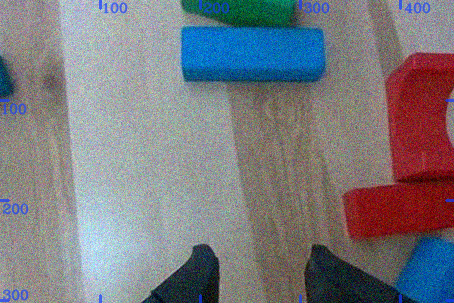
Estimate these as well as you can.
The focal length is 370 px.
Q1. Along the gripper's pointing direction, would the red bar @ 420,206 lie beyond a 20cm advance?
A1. no

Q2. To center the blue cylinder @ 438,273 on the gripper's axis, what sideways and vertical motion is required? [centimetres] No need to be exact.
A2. right by 9cm; down by 3cm

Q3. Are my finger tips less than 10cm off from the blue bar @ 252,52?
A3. no

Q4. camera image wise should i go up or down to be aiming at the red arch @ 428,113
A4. up

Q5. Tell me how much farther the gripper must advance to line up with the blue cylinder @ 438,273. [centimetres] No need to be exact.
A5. 5cm

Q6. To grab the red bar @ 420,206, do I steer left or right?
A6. right

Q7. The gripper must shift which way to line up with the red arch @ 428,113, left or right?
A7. right

